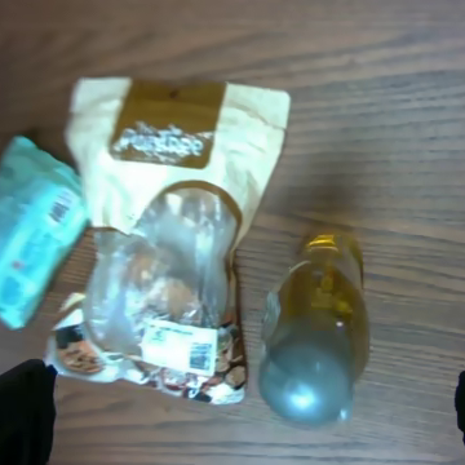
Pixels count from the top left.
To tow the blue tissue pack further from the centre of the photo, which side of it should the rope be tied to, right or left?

left

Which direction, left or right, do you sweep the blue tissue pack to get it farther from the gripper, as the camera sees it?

left

